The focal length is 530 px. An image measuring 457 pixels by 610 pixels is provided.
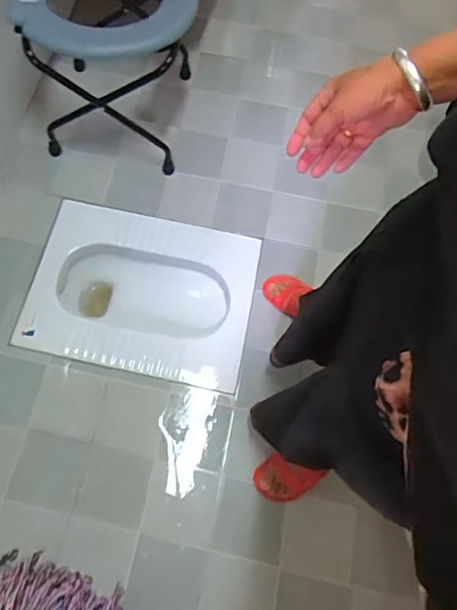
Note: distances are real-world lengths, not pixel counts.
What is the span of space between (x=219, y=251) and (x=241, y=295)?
141mm

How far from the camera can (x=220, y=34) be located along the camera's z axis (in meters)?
1.818

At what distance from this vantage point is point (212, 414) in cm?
129.2

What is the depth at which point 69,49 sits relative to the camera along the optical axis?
3.713ft

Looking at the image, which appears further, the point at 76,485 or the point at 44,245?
the point at 44,245

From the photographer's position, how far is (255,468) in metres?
1.229

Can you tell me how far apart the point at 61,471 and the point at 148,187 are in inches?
30.85

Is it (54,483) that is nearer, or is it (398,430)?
(398,430)

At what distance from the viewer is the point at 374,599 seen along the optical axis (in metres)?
1.156

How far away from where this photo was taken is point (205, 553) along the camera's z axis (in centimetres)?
119.2

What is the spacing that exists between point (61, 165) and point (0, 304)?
1.489 feet

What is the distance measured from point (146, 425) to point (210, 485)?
0.197 meters

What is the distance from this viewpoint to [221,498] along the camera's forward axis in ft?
4.042

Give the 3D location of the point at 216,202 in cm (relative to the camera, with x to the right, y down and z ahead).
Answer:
(-3.5, -29.9, 152.2)

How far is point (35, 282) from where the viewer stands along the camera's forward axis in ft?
4.635

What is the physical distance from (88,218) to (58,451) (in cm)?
63.0

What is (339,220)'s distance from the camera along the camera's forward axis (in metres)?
1.491

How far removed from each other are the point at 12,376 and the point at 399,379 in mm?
1120

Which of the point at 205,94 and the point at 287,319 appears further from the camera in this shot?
the point at 205,94

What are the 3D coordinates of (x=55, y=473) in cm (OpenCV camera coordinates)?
(-38.6, 37.3, 120.1)

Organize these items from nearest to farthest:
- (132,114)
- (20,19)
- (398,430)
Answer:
(398,430)
(20,19)
(132,114)

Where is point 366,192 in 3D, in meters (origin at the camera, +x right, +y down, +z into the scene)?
(0.446, -0.369, 1.724)

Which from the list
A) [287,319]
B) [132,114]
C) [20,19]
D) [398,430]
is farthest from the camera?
[132,114]
